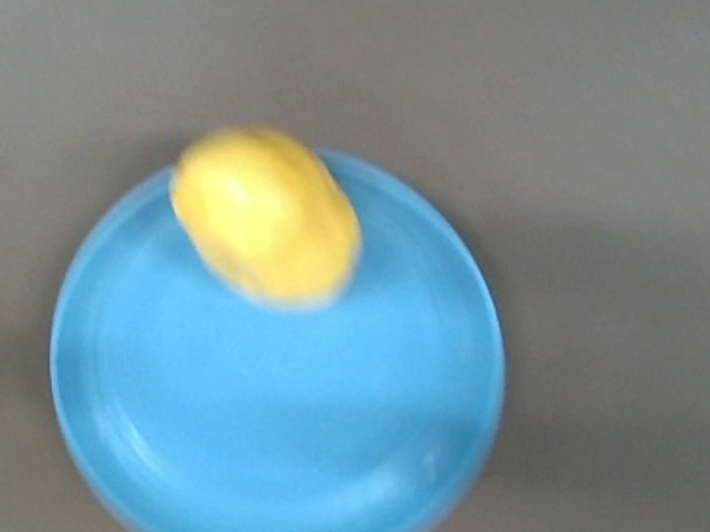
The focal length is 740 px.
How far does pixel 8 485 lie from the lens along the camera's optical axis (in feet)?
1.13

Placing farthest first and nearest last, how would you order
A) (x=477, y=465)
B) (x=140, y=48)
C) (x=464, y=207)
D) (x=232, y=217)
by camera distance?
(x=477, y=465), (x=464, y=207), (x=140, y=48), (x=232, y=217)

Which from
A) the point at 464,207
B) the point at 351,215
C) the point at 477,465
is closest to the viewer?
the point at 351,215

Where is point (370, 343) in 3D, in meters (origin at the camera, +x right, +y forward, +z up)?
(0.006, 0.336, -0.035)

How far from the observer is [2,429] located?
13.33 inches

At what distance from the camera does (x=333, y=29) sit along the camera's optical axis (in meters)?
0.31

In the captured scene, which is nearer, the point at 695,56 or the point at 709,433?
the point at 695,56

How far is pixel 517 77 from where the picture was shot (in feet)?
1.06

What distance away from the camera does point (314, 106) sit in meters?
0.32

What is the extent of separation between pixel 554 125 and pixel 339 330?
0.414ft

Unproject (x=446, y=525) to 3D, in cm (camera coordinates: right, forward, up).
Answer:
(4.5, 36.1, -12.8)

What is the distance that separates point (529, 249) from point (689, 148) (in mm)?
78

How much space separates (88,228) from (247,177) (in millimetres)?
113

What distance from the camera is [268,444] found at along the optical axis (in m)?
0.34

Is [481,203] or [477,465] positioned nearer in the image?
[481,203]

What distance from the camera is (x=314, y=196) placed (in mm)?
260

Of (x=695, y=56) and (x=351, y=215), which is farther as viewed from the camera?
(x=695, y=56)

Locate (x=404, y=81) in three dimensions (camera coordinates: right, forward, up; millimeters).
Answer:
(20, 320, 77)

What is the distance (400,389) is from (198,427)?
0.10 m

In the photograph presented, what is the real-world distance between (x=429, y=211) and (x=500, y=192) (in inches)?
1.47

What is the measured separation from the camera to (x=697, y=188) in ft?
1.11

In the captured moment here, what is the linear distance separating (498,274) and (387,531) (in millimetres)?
130

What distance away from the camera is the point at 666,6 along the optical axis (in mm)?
321
